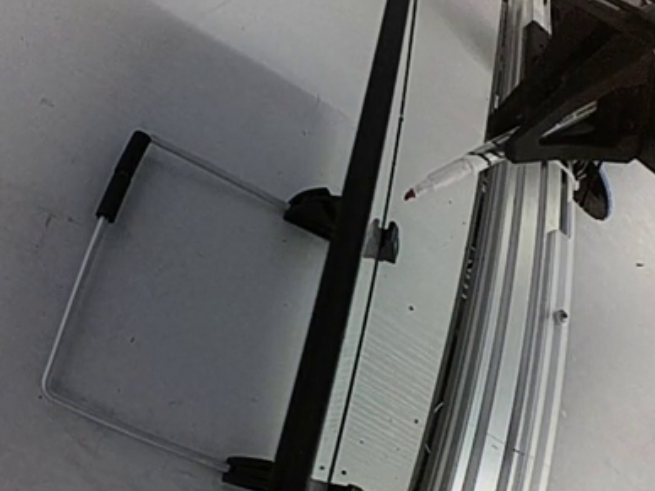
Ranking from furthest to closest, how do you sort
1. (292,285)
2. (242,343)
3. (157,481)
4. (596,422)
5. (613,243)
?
(613,243) > (596,422) > (292,285) > (242,343) > (157,481)

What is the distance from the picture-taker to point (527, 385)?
1.285 feet

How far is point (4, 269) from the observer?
9.58 inches

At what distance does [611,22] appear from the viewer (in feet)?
0.787

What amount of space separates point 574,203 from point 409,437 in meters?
0.313

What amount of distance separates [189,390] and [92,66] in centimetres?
19.7

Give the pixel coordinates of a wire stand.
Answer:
(76, 297)

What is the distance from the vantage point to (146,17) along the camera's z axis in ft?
1.136

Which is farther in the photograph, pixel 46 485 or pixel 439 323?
pixel 439 323

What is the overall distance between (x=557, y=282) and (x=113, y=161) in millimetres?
352

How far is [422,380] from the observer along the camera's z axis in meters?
0.355

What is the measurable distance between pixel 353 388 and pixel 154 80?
0.722ft

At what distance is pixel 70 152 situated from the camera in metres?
0.284

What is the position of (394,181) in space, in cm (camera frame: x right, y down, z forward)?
(4.8, -4.6, 40.9)

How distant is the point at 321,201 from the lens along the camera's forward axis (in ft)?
1.121

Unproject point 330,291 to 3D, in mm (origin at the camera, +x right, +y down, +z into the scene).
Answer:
(0, 7, 88)

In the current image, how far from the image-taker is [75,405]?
0.238 metres

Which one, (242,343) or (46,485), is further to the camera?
(242,343)
